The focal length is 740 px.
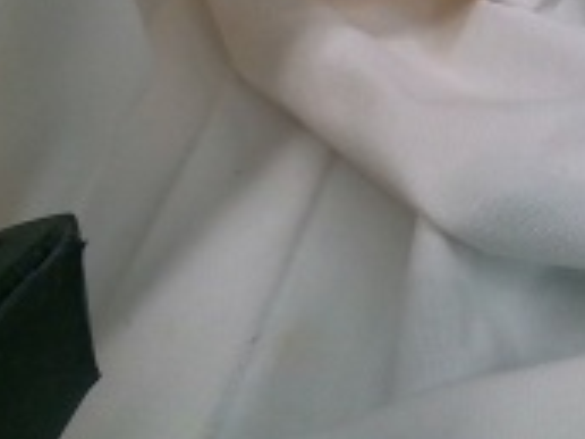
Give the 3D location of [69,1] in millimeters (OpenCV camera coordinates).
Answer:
(-41, -41, 139)

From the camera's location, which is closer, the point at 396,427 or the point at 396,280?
the point at 396,427

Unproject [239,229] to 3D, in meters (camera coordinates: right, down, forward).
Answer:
(-0.013, 0.003, 0.194)

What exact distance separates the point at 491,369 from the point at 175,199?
9.2 cm

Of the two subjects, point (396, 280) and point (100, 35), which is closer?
point (100, 35)

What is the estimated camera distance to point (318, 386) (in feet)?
0.588

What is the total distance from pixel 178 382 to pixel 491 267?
77 mm

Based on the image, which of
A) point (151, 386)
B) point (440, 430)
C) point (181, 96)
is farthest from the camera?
point (181, 96)

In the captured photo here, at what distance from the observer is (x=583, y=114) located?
0.171m

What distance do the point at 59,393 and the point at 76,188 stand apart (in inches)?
2.95

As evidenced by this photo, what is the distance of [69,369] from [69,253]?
0.014 m

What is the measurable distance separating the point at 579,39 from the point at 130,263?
127 mm

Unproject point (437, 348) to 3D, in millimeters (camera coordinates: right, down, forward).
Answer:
(29, 26, 147)

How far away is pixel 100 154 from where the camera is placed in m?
0.160

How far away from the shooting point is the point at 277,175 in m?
0.202

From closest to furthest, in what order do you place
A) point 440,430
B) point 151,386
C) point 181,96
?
1. point 440,430
2. point 151,386
3. point 181,96

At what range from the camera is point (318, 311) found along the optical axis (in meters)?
0.187

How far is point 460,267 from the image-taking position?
15.6cm

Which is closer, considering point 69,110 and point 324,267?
point 69,110

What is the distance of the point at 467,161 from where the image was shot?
158mm

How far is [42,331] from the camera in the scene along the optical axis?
0.085 m

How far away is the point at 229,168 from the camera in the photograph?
201 millimetres
